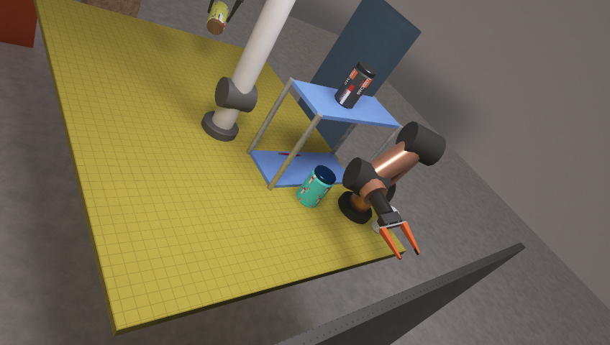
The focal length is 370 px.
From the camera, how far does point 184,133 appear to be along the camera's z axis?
4.022ft

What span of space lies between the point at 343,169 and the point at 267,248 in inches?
25.08

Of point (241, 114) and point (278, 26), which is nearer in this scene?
point (278, 26)

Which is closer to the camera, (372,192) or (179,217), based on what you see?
(179,217)

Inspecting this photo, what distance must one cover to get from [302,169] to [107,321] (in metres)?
0.989

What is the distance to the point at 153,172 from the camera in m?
1.032

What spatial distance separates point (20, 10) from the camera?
2.209 m

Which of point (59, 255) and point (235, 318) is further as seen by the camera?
point (235, 318)

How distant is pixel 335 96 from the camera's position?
1.231 m

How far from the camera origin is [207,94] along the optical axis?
1473mm

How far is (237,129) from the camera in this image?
52.81 inches

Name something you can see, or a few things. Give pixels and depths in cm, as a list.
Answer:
- jar (217, 18): 136.4 cm

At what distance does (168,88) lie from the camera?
1361 mm

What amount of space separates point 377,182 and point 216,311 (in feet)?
3.569

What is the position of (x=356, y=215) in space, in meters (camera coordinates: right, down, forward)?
(0.187, 0.155, 1.352)

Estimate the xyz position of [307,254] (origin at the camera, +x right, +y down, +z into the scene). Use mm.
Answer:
(8, 246, 1123)

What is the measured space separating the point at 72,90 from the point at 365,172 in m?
0.901

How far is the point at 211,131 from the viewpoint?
1.275 metres
